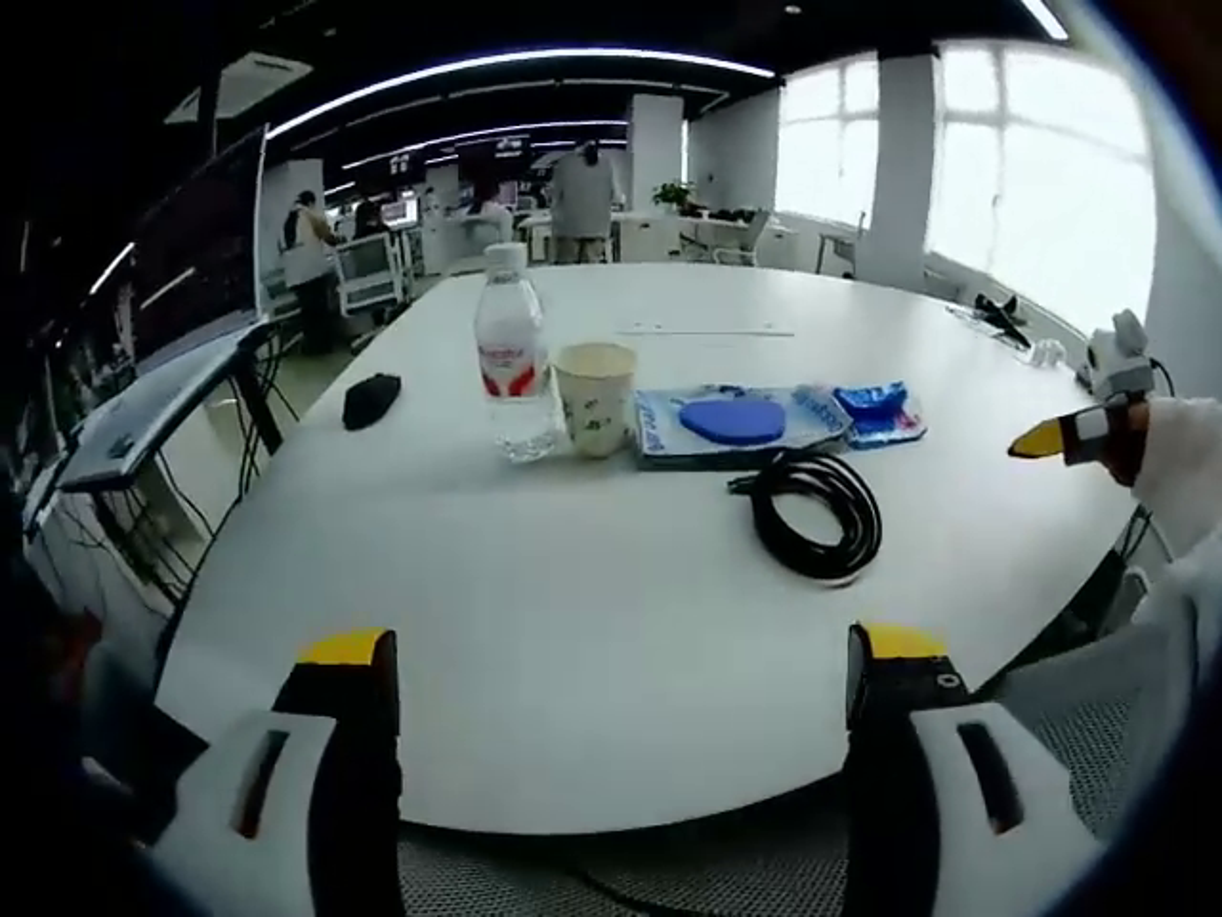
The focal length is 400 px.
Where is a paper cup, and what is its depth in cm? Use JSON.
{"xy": [592, 371], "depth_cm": 31.4}
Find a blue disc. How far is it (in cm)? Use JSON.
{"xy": [745, 421], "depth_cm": 36.7}
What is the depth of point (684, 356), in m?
0.516
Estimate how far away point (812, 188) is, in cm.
314.7
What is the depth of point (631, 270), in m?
0.975
